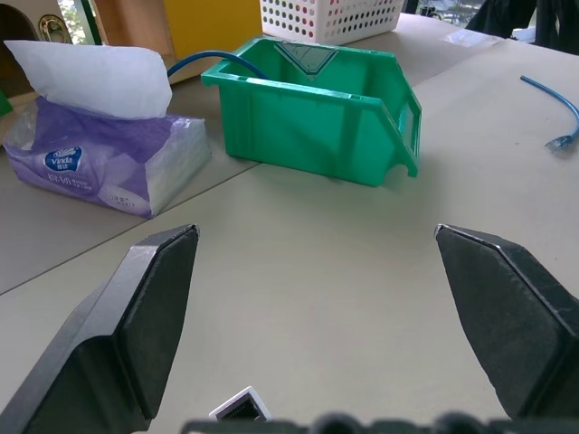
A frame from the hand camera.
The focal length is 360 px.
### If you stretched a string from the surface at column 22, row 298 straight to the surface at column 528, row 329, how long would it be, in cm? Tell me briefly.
Estimated: 25.4 cm.

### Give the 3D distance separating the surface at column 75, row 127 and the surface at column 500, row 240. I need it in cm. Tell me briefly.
Around 29.4 cm, point to point.

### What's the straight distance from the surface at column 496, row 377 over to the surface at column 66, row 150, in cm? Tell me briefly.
Straight line: 29.1 cm.

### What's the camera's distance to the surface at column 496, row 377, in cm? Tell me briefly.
The depth is 7.6 cm.

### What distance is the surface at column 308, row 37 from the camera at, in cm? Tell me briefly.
Close to 54.4 cm.

